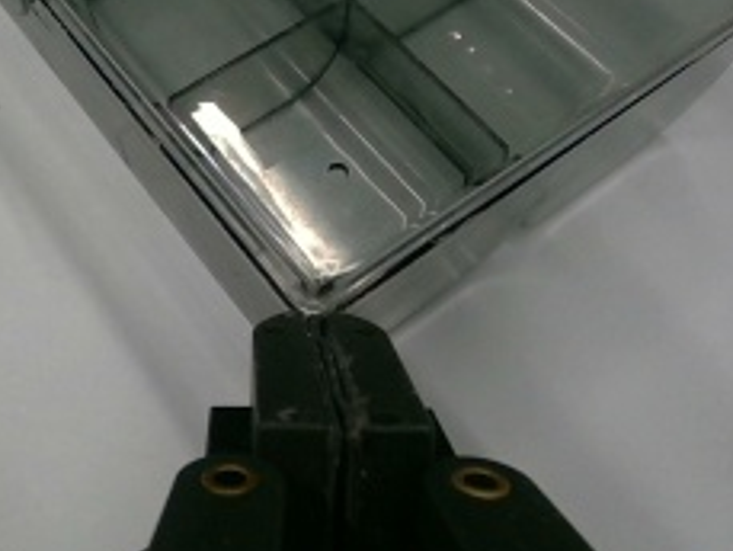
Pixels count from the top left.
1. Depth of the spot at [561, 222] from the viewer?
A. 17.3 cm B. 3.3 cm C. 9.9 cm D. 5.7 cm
A.
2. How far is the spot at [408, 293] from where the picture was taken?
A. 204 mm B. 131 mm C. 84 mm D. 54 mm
B.
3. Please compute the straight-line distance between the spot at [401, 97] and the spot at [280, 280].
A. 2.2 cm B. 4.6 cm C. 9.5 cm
C.
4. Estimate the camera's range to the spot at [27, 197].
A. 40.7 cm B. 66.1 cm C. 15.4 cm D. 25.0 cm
C.
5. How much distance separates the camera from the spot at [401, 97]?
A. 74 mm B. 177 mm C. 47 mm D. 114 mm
B.
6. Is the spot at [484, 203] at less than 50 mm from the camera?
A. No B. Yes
A.
